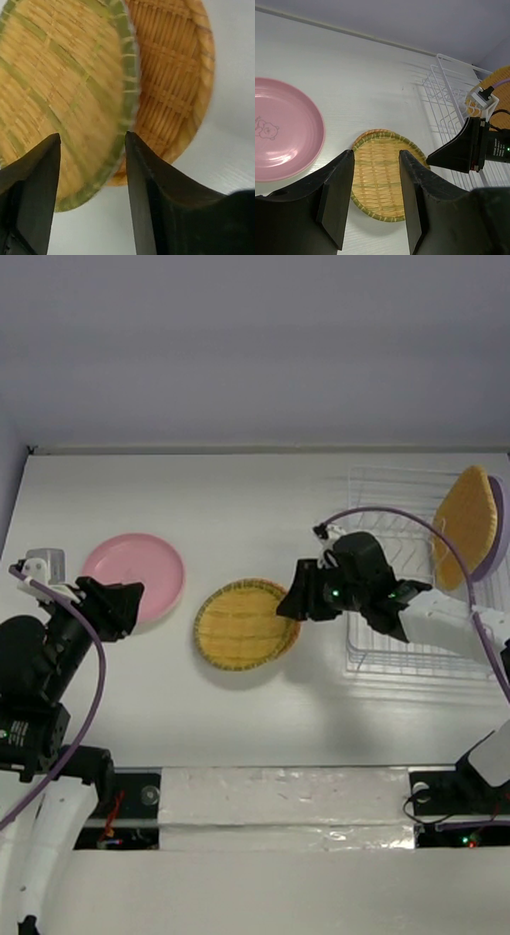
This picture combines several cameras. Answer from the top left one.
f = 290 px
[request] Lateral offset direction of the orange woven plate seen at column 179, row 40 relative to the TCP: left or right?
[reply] right
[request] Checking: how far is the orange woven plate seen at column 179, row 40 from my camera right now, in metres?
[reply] 0.179 m
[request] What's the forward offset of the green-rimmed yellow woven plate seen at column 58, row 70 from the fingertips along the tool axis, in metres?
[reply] 0.076 m
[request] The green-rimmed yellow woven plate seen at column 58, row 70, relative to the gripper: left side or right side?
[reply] left
